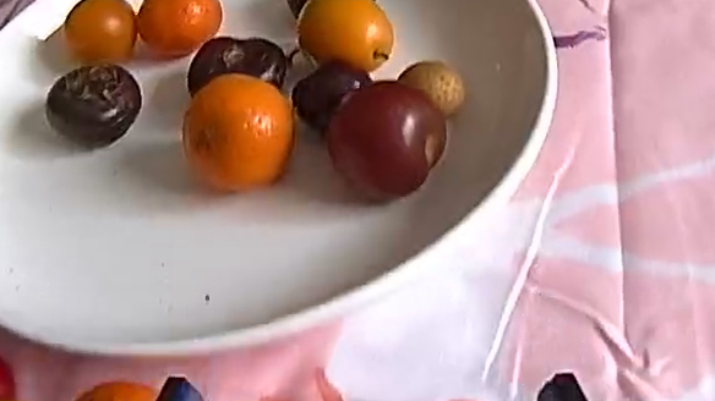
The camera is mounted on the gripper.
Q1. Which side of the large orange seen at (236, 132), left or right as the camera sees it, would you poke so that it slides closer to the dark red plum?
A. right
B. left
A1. B

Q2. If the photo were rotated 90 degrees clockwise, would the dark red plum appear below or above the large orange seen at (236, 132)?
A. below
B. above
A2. A

